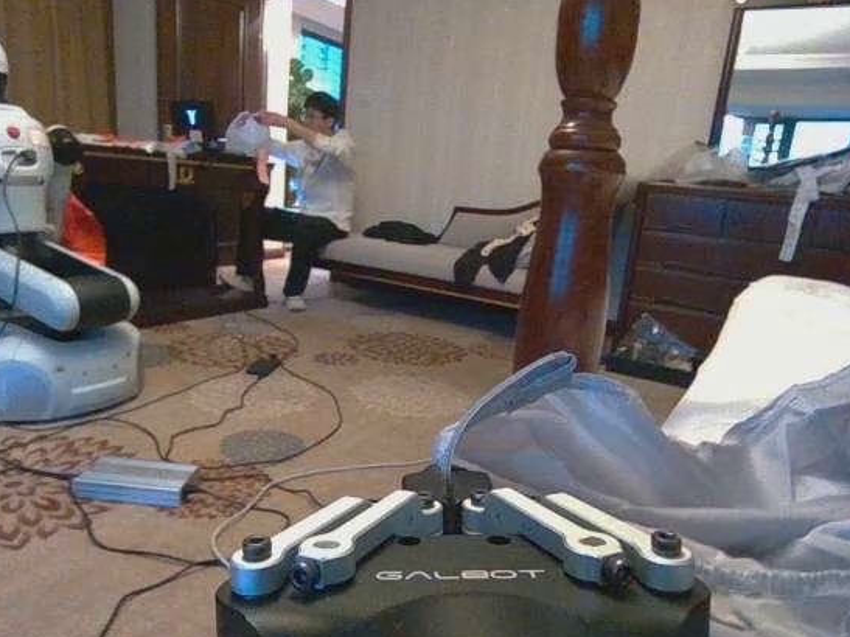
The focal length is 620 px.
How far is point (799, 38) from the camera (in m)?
2.901
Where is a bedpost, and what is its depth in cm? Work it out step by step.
Position in the image: (563, 306)
Edges: (542, 160), (624, 170)
Size in pixels = √((624 − 542)² + (170 − 160)²) = 83 px
Actual size ≈ 8.6 cm
Depth = focal length × actual size / size in pixels = 620 × 8.6 / 83 = 64.2 cm
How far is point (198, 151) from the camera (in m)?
2.981
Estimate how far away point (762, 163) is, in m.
2.798
